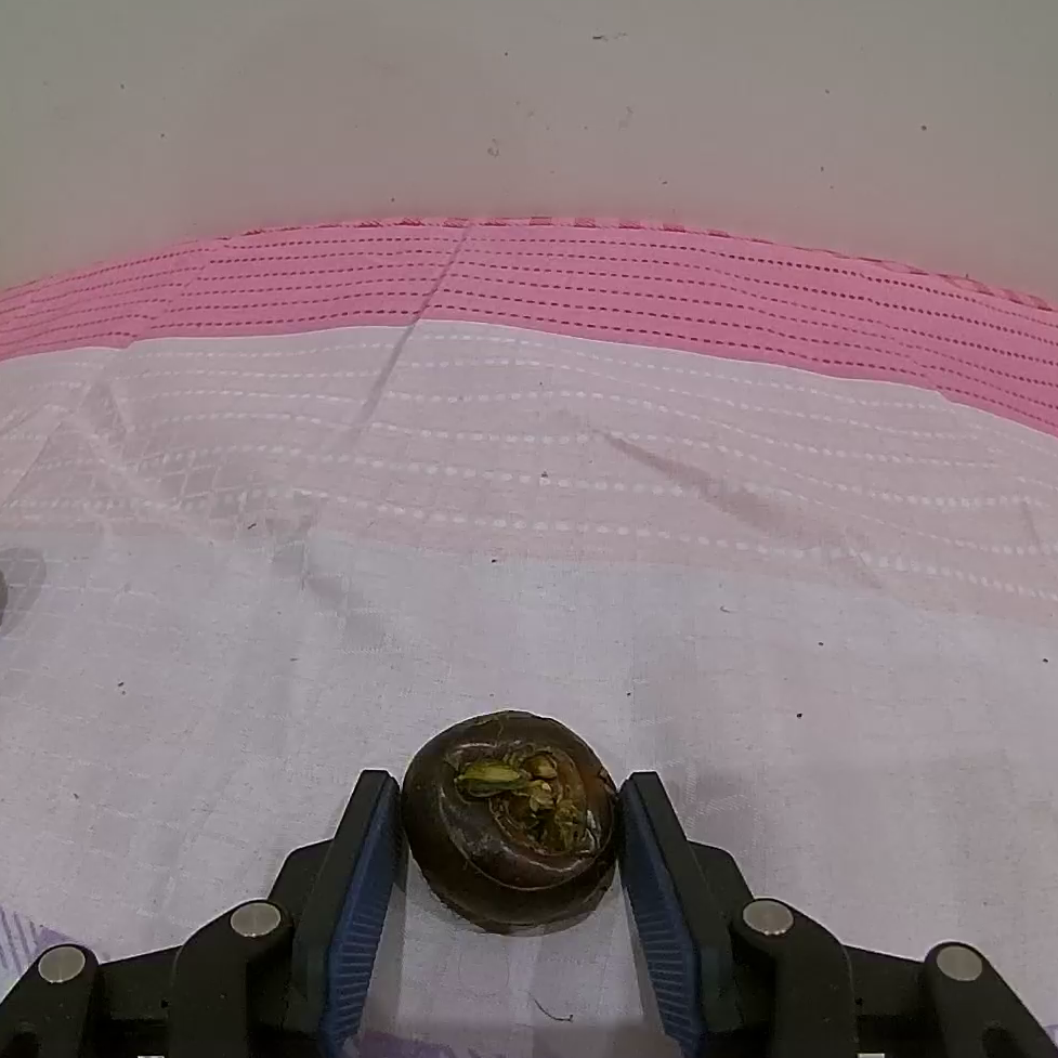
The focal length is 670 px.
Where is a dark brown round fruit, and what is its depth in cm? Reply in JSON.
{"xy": [506, 799], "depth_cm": 10.7}
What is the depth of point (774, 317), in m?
0.27
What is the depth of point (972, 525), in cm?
17.8
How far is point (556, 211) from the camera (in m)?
0.34
